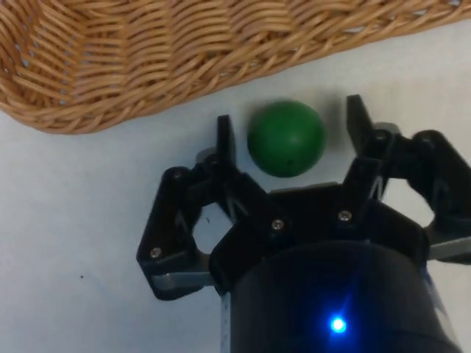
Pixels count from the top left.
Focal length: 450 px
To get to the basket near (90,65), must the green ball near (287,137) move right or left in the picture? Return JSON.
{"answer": "left"}

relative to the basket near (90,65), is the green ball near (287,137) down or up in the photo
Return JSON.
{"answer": "down"}

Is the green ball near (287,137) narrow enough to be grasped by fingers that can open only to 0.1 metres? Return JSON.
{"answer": true}

